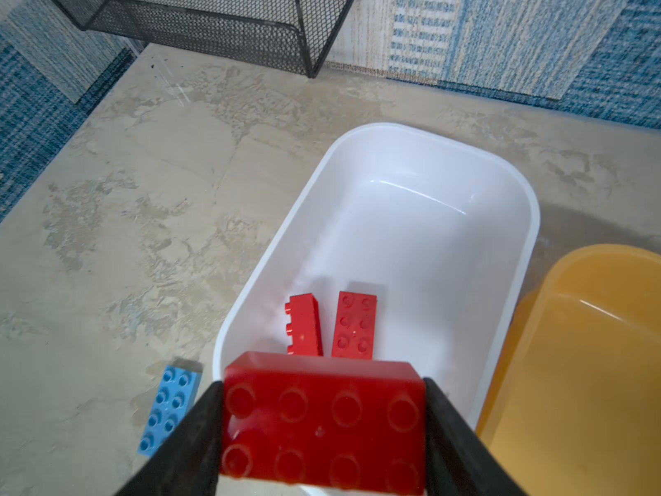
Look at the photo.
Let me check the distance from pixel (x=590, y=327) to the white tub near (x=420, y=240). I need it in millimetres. 138
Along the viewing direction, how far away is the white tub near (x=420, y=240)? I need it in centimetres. 27
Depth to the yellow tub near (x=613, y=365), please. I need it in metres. 0.21
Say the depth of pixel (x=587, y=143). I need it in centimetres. 29
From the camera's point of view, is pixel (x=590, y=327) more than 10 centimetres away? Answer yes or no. Yes
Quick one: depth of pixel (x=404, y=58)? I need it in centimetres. 35
